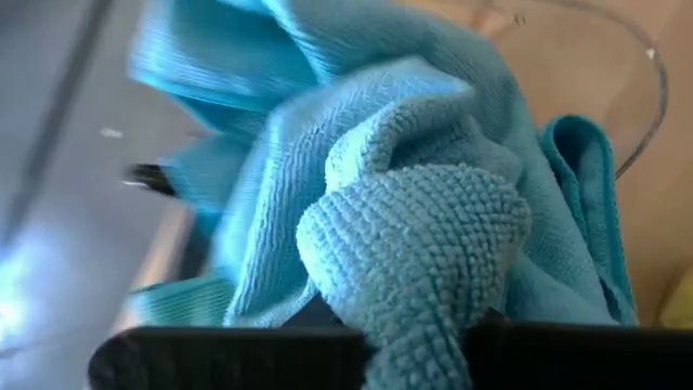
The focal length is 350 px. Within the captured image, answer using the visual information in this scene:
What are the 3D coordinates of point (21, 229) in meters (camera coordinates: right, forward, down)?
(-1.412, 1.495, 0.133)

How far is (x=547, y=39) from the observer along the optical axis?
20.8 cm

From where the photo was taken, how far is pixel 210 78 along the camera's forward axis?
120mm

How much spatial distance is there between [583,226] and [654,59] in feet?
0.493

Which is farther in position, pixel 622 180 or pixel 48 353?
pixel 48 353

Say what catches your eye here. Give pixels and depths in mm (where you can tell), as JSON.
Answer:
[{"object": "teal-blue microfiber towel", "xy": [412, 238], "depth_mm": 67}, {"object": "teal towel", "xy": [417, 314]}]

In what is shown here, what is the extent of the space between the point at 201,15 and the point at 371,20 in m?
0.057

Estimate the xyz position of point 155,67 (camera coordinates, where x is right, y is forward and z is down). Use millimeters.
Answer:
(-65, 117, -44)

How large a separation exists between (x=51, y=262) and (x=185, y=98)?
70.93 inches

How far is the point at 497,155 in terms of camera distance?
4.03 inches

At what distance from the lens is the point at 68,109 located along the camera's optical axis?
1.413m

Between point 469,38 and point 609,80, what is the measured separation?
0.133 meters

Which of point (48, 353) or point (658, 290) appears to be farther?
point (48, 353)

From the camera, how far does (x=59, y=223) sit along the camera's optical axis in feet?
4.716

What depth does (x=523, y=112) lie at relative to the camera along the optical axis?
0.123m

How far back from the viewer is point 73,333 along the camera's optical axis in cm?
143.0

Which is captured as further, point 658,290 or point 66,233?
point 66,233

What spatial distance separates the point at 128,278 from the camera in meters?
1.351
